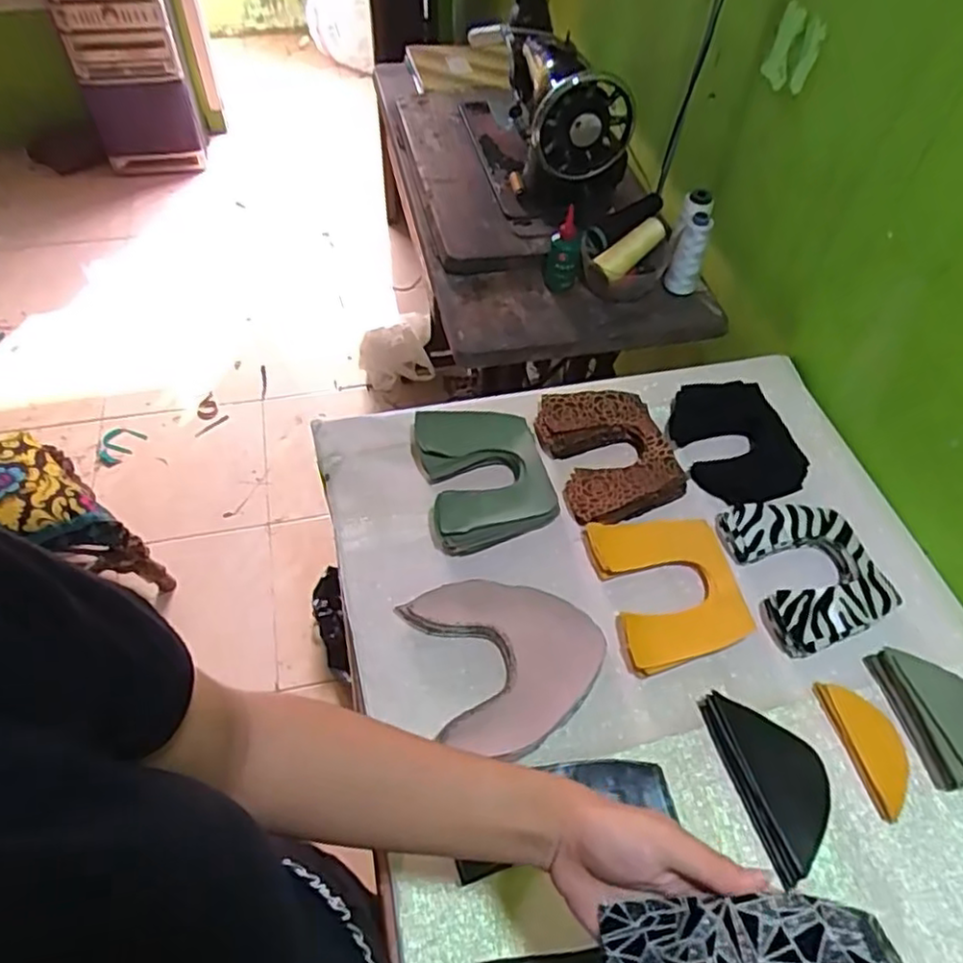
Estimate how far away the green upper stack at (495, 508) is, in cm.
72.8
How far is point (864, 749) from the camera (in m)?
0.577
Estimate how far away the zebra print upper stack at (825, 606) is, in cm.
67.8
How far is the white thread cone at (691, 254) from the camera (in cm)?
93.5
